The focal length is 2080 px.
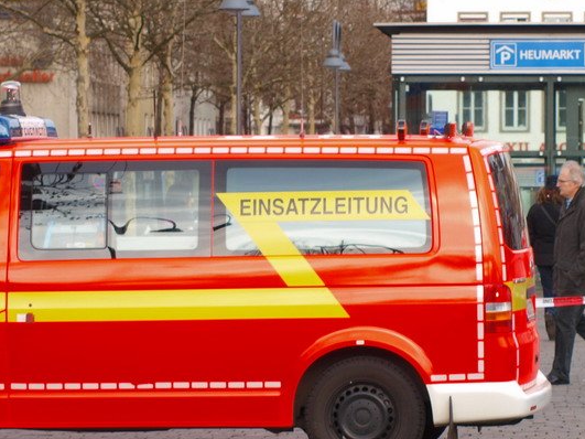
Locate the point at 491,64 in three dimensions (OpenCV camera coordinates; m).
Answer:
(3.12, -2.42, 32.66)

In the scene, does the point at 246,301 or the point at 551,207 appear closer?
the point at 246,301

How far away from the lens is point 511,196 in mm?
12029

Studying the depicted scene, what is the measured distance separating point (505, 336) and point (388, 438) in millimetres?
861

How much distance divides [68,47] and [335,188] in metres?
54.1

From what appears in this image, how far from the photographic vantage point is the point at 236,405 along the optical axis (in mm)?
11614

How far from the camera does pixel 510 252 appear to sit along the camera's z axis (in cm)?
1168

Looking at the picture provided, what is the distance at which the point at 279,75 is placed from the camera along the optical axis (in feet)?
237

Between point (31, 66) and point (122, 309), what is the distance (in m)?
54.2

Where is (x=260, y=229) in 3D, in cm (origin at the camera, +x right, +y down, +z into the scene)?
(-18, 6, 1158)

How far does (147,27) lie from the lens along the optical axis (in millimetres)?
49772

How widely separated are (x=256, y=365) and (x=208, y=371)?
0.27 metres

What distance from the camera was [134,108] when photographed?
48913mm

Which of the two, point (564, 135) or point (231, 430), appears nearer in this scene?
point (231, 430)

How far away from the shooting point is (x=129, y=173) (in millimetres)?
11696

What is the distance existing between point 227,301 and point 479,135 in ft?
68.4

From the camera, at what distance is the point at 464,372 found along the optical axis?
11558 mm

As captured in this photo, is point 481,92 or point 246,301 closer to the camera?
point 246,301

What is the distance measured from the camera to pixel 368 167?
11652mm

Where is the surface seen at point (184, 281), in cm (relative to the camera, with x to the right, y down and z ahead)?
(-60, 35, 1156)

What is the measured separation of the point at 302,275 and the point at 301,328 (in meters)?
0.30

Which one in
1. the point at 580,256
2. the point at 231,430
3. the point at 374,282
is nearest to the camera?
the point at 374,282

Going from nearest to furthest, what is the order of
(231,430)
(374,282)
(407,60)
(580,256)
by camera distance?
(374,282) → (231,430) → (580,256) → (407,60)
